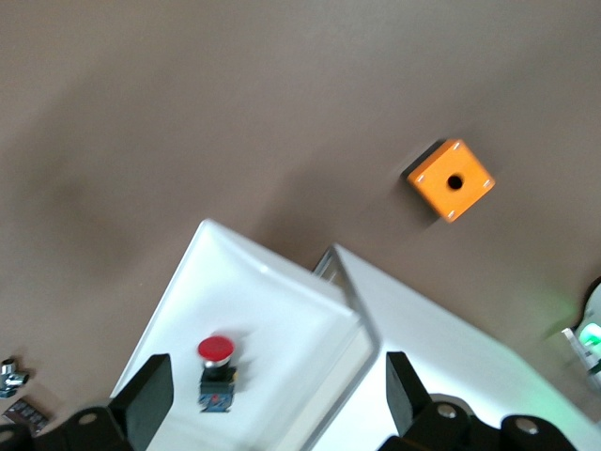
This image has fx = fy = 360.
Which is more close to camera, the drawer at (187, 282) or the surface at (121, 93)? Answer: The drawer at (187, 282)
Where along the depth axis is the surface at (413, 114), counting from the camera? Answer: Roughly 19.4 inches
From the camera's point of view, which is nearer: the surface at (372, 336) or the surface at (460, 312)? Answer: The surface at (372, 336)
Let me know whether the surface at (269, 176) is farther from the camera than 16 inches. Answer: Yes
What's the distance to the surface at (157, 39) from the camera position? Answer: Roughly 18.1 inches
